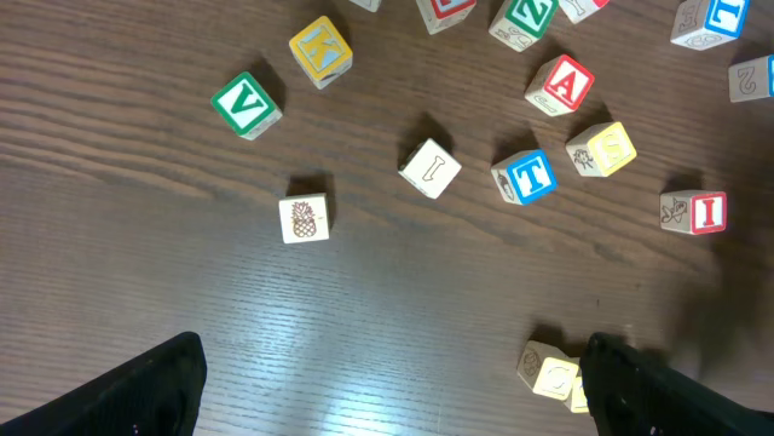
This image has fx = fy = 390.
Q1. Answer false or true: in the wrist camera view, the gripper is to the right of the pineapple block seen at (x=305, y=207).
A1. True

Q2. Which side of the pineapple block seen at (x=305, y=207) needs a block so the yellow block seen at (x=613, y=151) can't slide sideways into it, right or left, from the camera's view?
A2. Right

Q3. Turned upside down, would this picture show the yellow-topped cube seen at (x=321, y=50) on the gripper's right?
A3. Yes

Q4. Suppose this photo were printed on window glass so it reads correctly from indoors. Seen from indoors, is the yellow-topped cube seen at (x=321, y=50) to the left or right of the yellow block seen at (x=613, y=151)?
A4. Left

